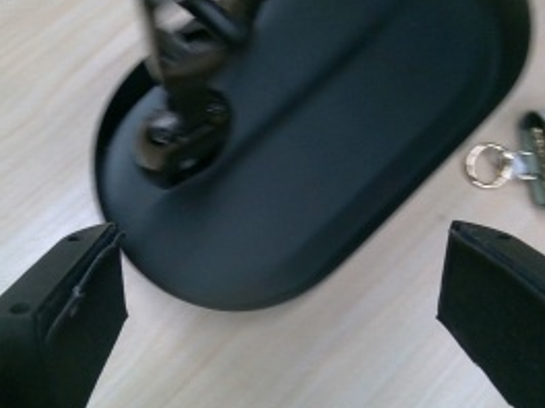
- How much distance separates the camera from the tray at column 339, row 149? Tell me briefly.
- The tray at column 339, row 149 lies at roughly 28.0 centimeters from the camera.
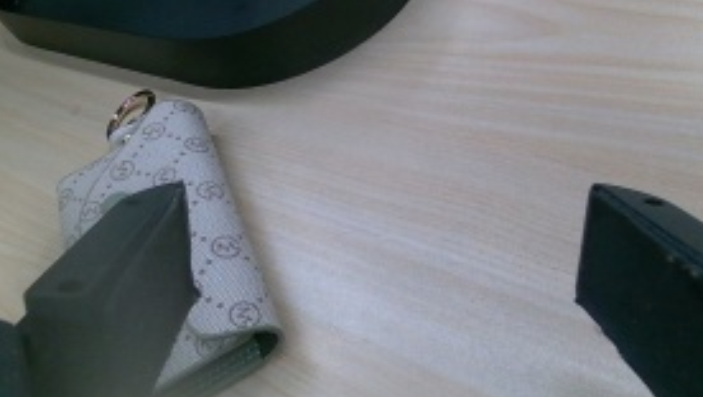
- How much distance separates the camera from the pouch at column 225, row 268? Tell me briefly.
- The pouch at column 225, row 268 lies at roughly 16.0 centimeters from the camera.
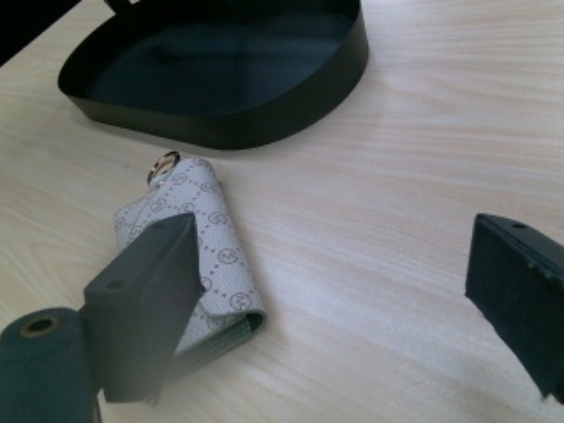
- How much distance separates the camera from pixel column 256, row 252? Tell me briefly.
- Pixel column 256, row 252 lies at roughly 19.5 centimeters from the camera.
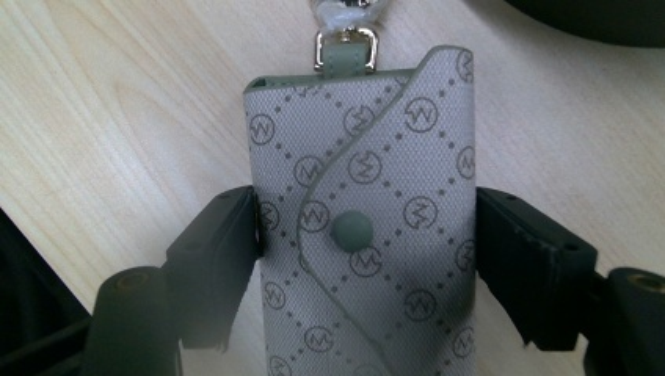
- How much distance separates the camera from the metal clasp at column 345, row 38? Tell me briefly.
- The metal clasp at column 345, row 38 lies at roughly 9.7 centimeters from the camera.
